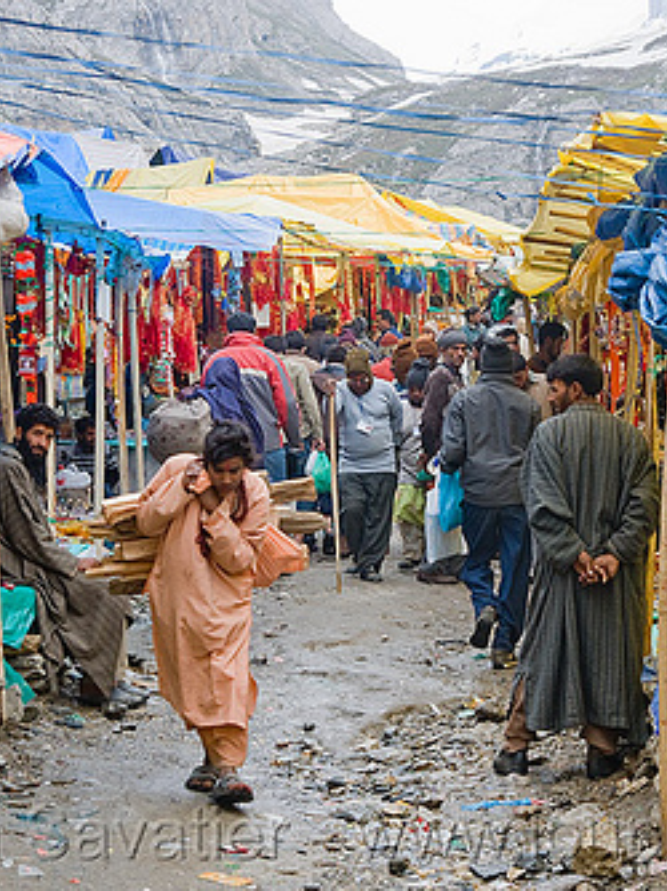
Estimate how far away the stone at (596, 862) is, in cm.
526.6
